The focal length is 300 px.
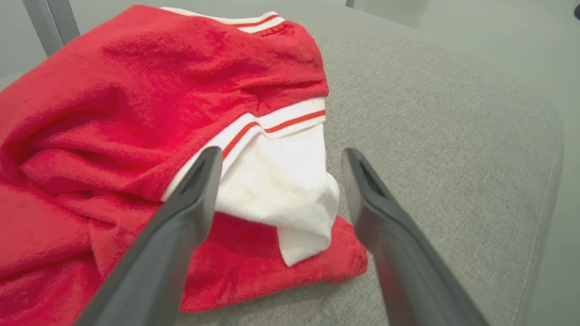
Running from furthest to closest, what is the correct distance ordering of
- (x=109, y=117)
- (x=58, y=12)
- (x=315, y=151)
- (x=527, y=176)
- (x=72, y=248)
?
(x=58, y=12) → (x=527, y=176) → (x=315, y=151) → (x=109, y=117) → (x=72, y=248)

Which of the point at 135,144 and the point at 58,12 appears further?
the point at 58,12

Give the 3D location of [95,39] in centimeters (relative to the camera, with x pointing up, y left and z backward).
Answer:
(6.4, 10.0, -14.1)

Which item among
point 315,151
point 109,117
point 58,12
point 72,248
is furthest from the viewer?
point 58,12

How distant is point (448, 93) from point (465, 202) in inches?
6.46

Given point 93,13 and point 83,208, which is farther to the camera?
point 93,13

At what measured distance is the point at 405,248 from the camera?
73mm

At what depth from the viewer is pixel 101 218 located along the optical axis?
0.406 feet

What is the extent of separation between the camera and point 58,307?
4.72 inches

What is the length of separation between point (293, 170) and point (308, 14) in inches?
17.18

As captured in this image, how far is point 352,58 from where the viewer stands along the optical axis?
0.38 m

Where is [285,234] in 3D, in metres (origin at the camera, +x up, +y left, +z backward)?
(-0.035, 0.002, -0.149)

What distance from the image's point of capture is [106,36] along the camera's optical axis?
142mm

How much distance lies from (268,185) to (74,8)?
643 millimetres

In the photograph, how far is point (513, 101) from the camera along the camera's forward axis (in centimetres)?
38.3

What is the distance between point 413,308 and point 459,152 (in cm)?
26.4

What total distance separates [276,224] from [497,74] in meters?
0.45

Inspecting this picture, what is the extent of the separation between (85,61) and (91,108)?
0.078 feet

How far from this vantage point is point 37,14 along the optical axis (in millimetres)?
480

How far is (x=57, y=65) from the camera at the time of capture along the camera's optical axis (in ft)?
0.44

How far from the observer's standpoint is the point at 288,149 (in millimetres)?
167

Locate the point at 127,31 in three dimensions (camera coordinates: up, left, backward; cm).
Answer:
(7.1, 8.7, -14.8)

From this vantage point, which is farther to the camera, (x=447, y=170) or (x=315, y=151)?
(x=447, y=170)
